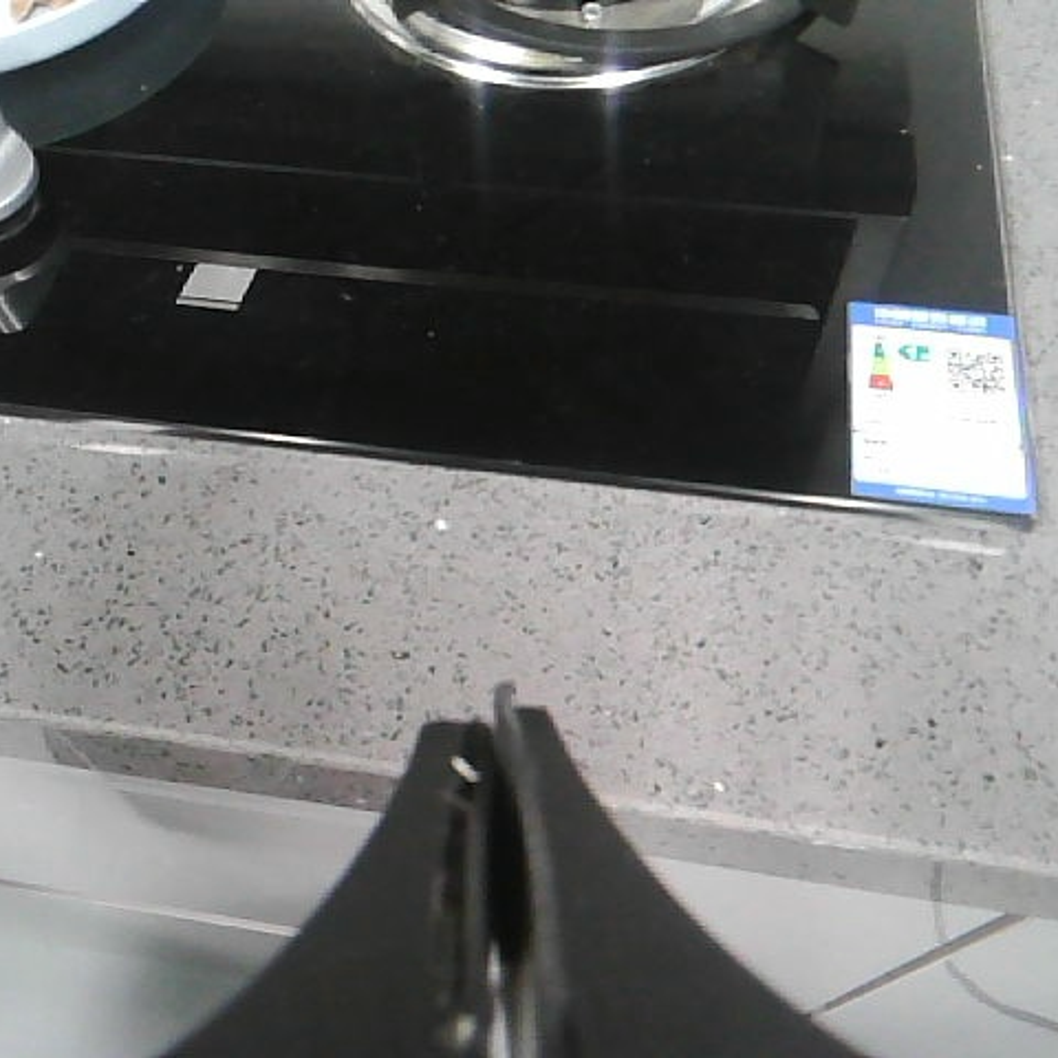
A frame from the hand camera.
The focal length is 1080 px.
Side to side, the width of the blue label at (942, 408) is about 46 mm.
